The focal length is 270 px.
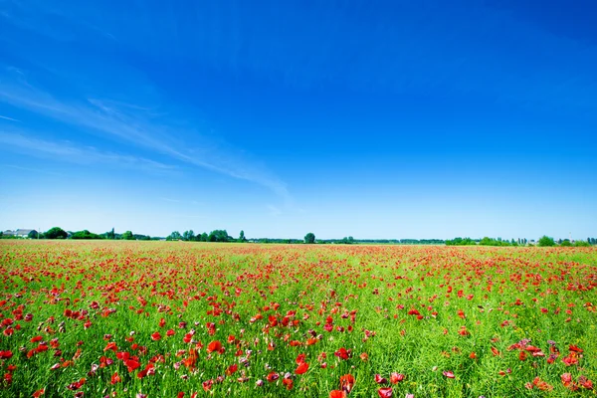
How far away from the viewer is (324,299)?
18.9 feet

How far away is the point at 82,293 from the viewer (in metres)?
6.52

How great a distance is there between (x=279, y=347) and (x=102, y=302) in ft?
13.9

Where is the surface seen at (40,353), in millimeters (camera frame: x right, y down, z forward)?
(-3155, 1891, 3271)

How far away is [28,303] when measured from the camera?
542 cm

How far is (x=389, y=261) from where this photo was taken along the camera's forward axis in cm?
1359

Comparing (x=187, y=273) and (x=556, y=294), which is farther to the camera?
(x=187, y=273)

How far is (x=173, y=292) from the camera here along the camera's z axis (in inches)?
240

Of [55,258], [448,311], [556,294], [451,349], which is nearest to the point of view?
[451,349]

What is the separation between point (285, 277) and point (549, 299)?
260 inches

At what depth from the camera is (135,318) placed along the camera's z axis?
4699mm

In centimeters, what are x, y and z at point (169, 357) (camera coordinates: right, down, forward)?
(-164, 202, 341)

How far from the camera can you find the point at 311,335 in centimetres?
345

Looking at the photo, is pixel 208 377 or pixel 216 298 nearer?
pixel 208 377

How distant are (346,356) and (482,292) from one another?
5.92 m

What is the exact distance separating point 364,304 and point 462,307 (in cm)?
197

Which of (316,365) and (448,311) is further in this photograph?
(448,311)

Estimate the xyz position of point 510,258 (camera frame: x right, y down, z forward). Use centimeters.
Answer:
(1110, 309, 1399)

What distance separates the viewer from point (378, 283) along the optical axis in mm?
7969

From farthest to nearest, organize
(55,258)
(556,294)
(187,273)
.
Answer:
(55,258) > (187,273) > (556,294)

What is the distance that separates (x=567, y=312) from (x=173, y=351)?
6.37m

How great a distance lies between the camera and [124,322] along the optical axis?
4.55 metres

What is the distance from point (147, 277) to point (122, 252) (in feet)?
45.9
